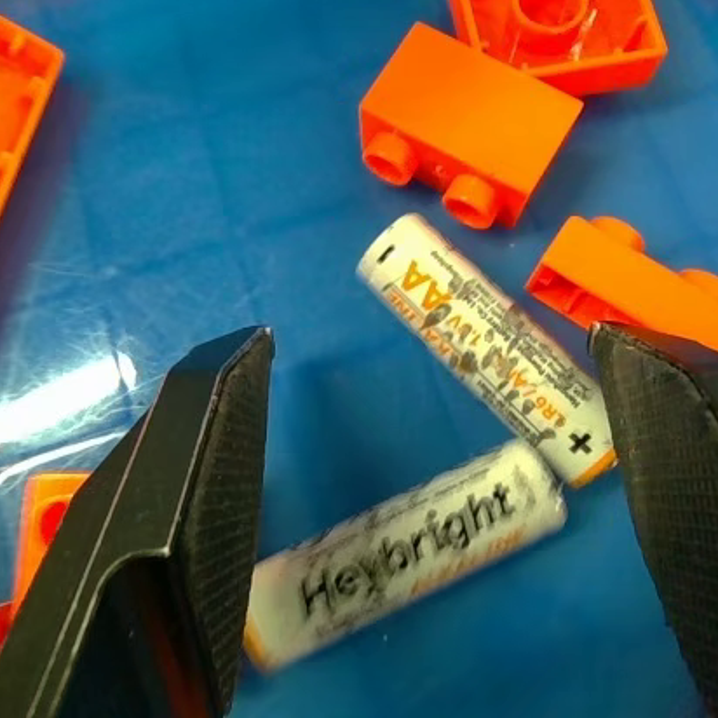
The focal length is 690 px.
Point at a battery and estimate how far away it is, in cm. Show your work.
Position in the image: (429, 535)
Opposite edges: (373, 510), (416, 596)
Apparent size = √((416 − 373)² + (596 − 510)²) = 96 px
Real size ≈ 1.4 cm
Distance = focal length × real size ÷ apparent size = 690 × 1.4 ÷ 96 = 10.1 cm
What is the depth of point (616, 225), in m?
0.117
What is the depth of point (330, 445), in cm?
11.9
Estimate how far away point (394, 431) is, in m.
0.120
